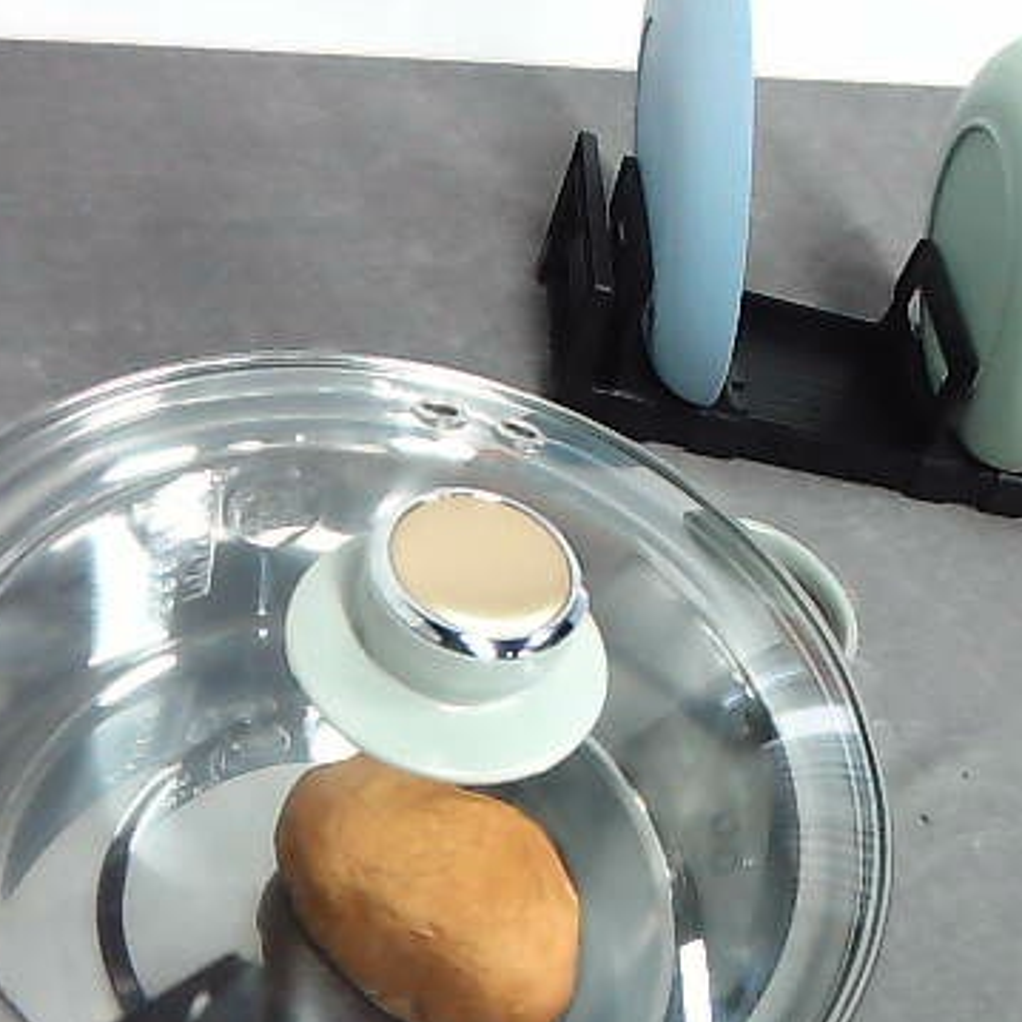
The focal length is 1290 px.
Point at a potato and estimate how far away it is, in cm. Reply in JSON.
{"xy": [431, 892], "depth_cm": 32.7}
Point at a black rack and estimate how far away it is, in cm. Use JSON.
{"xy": [829, 394], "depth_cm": 68.9}
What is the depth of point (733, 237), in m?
0.521
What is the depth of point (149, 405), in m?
0.338
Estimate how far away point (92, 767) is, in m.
0.367
